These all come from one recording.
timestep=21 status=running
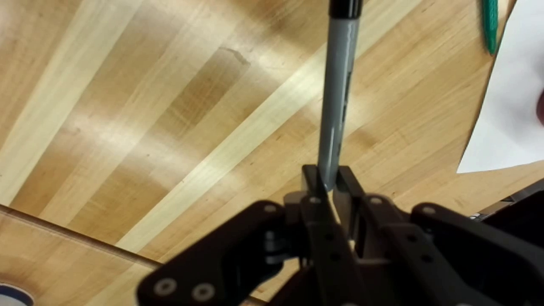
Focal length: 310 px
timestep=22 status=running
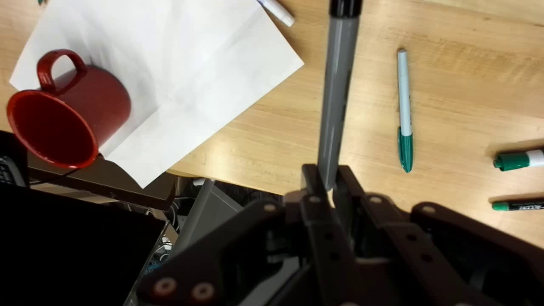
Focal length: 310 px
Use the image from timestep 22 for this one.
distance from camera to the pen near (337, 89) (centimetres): 13
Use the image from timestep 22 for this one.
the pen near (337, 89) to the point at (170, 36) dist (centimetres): 24
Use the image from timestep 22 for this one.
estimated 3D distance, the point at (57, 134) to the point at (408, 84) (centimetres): 37
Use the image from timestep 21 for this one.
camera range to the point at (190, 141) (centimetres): 26
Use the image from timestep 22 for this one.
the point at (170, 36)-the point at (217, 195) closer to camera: point at (170, 36)
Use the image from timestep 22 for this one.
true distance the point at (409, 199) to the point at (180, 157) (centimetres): 29
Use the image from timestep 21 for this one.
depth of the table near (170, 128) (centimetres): 25
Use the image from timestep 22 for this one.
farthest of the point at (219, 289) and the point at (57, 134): point at (57, 134)
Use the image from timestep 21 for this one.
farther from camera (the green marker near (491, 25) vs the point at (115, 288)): point at (115, 288)
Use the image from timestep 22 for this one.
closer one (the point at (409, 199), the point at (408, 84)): point at (408, 84)
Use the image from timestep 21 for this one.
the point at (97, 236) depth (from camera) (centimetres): 33
